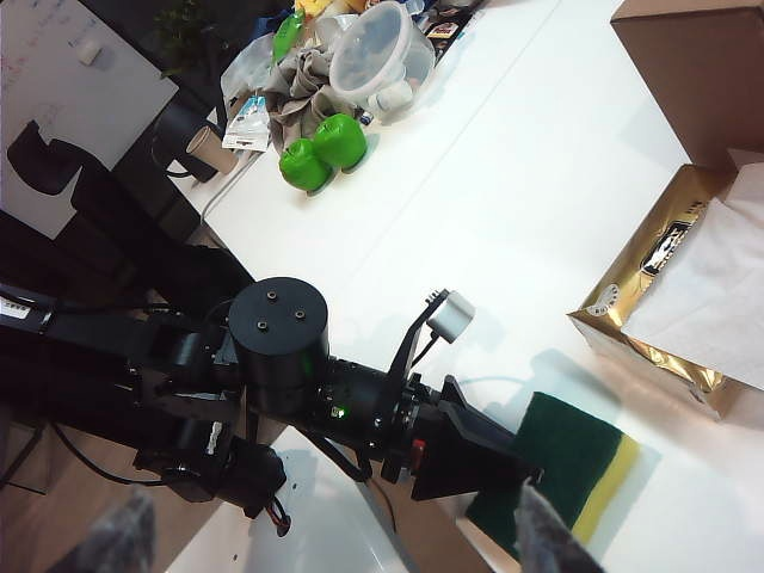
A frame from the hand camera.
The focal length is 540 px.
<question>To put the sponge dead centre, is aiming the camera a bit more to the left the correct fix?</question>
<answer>no</answer>
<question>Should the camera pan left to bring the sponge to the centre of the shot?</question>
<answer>no</answer>
